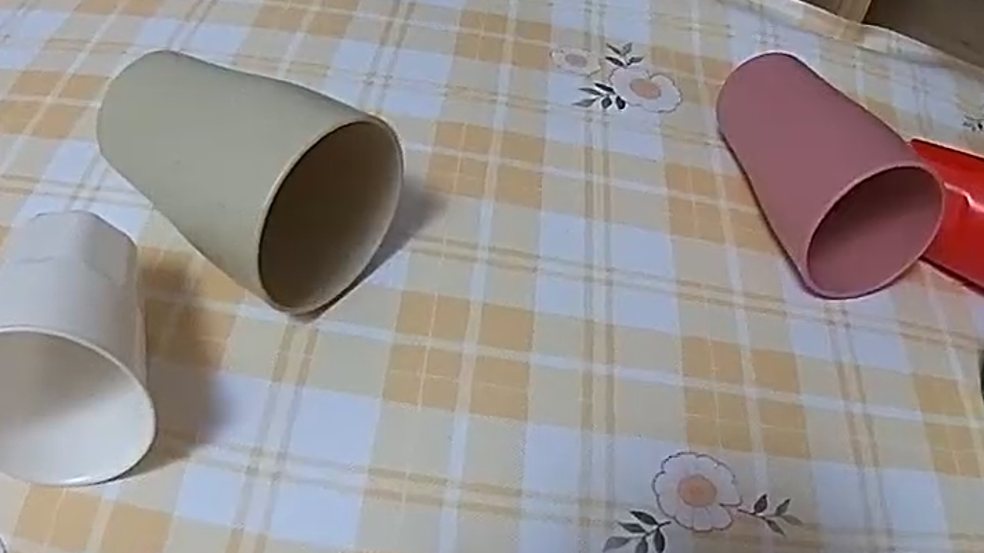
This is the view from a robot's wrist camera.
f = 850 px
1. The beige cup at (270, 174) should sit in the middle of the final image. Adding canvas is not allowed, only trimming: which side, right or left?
right
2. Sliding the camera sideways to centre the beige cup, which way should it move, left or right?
left
